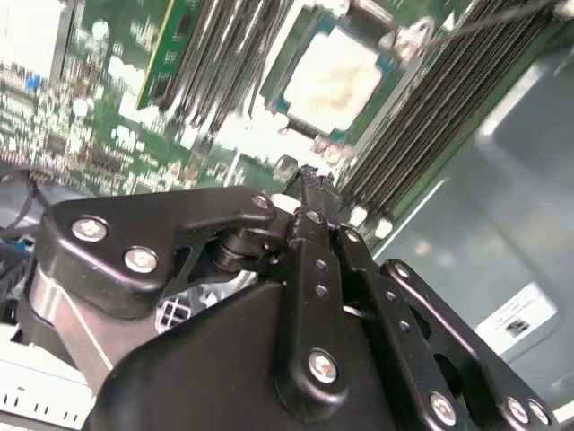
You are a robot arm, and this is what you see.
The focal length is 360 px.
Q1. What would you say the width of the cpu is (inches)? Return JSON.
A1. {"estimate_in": 1.7}

